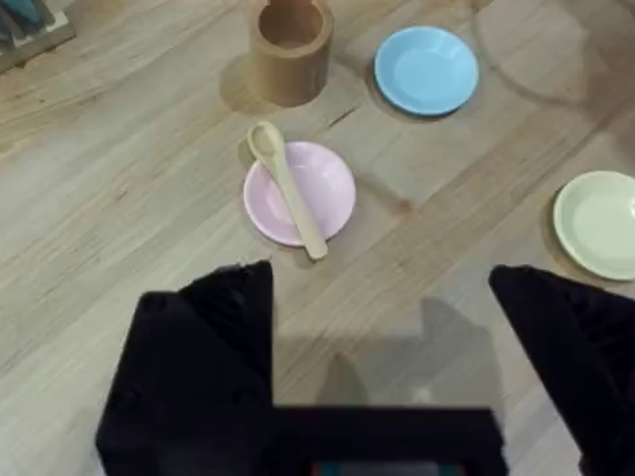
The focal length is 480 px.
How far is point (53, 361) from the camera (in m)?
0.319
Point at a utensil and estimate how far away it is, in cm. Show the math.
Pixel: (289, 188)
Edge pixels: (255, 123), (327, 253)
Size in pixels = √((327 - 255)² + (253 - 123)²) = 149 px
Real size ≈ 10.9 cm
Distance = focal length × real size / size in pixels = 480 × 10.9 / 149 = 35.1 cm
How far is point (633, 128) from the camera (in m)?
0.365
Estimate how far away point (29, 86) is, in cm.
38.3
